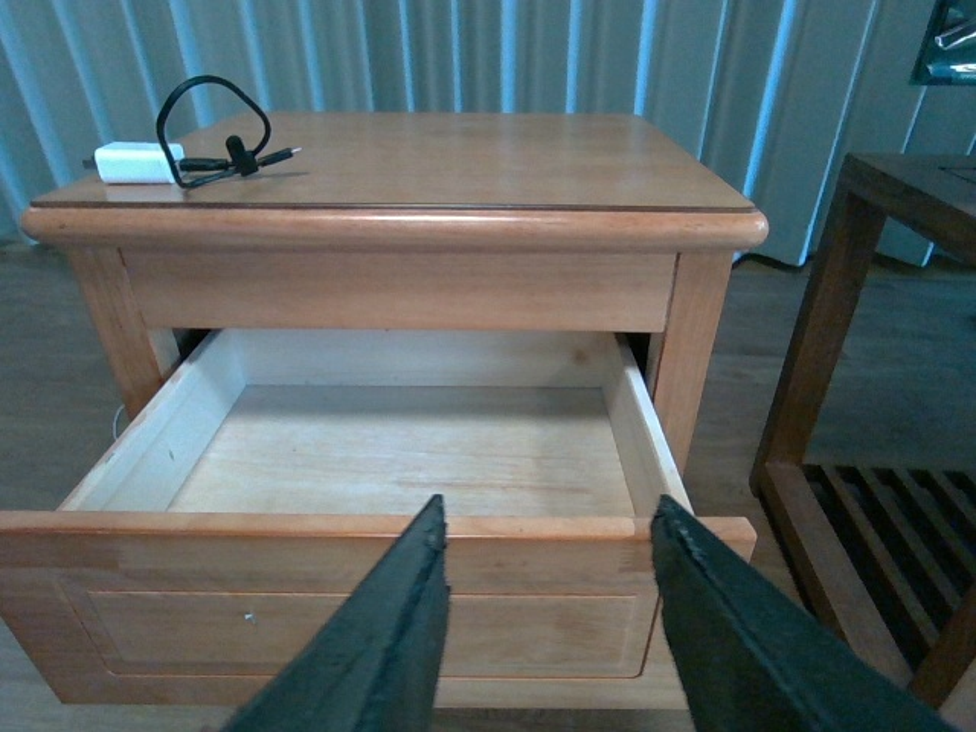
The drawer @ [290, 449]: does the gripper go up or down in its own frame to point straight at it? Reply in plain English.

Go down.

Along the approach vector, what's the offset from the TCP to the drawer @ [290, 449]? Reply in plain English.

0.308 m or so.

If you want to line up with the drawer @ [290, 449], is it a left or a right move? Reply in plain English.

Left, as far as I can tell.

